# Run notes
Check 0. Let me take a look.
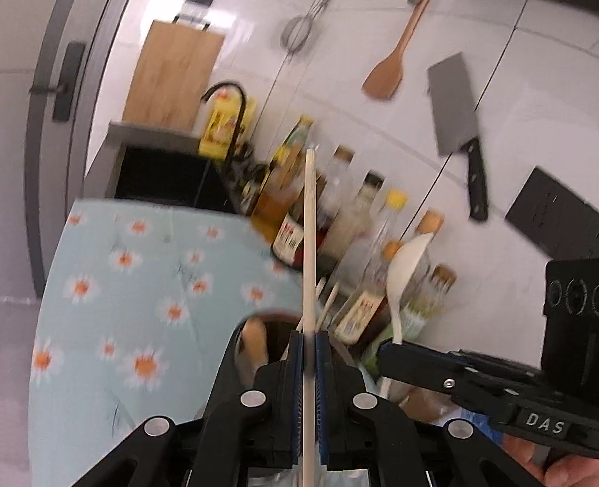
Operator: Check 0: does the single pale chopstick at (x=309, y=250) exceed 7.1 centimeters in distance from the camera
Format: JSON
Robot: {"estimate": true}
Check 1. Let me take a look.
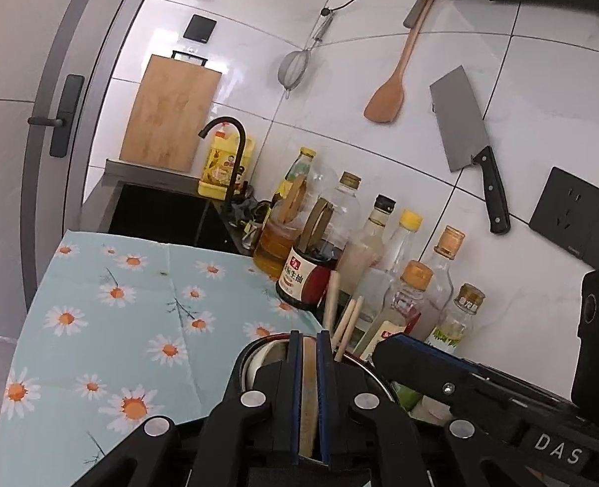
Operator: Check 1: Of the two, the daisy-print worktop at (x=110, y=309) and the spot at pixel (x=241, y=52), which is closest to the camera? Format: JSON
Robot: {"estimate": "daisy-print worktop at (x=110, y=309)"}
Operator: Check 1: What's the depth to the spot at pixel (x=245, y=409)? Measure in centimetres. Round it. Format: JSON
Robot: {"estimate_cm": 7}
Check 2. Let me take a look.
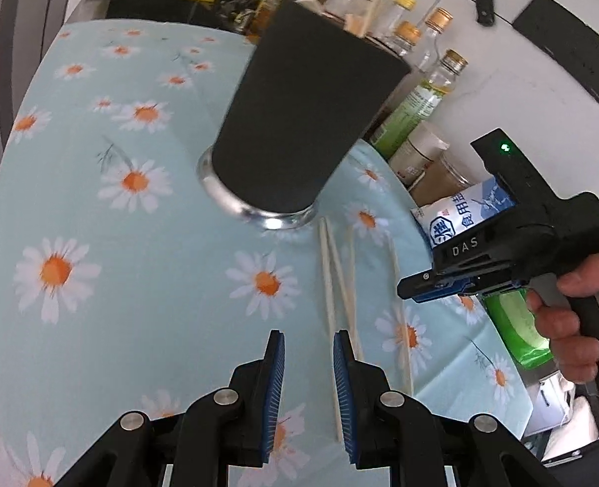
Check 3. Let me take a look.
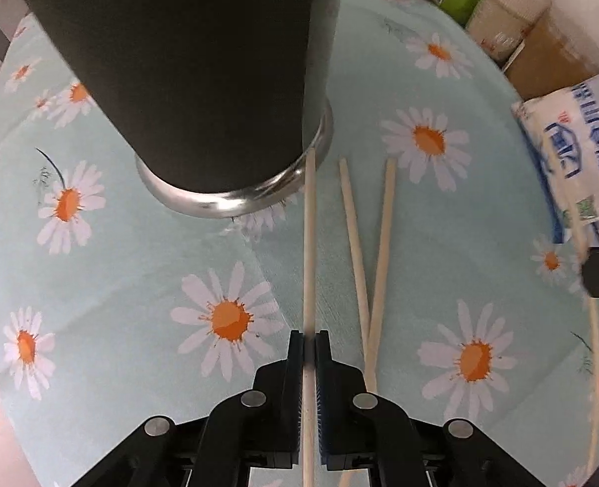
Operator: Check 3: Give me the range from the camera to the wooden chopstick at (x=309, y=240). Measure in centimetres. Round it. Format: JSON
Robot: {"estimate_cm": 14}
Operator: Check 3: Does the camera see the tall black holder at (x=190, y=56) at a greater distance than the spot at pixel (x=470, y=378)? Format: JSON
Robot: {"estimate": false}
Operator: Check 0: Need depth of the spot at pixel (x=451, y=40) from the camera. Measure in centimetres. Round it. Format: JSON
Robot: {"estimate_cm": 42}
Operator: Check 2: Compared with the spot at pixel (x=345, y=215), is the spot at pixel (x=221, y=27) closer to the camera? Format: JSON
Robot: {"estimate": false}
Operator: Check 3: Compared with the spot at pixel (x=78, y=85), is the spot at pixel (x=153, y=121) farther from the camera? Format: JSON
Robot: {"estimate": false}
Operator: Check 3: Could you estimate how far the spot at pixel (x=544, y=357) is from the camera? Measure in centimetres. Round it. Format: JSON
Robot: {"estimate_cm": 14}
